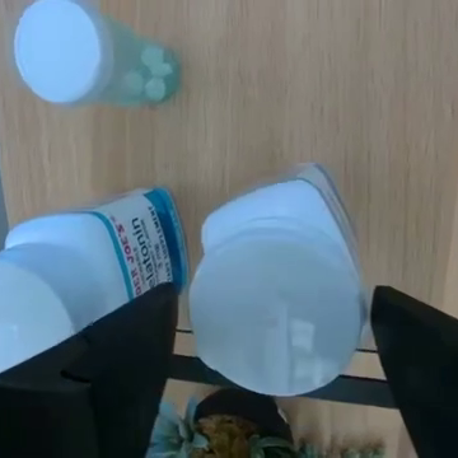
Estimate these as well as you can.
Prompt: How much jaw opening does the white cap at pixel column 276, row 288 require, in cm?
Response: 3.8

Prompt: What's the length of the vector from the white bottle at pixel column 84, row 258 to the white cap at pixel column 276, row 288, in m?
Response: 0.060

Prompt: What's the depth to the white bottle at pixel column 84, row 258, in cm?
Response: 11.7

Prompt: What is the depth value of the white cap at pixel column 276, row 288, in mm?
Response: 89

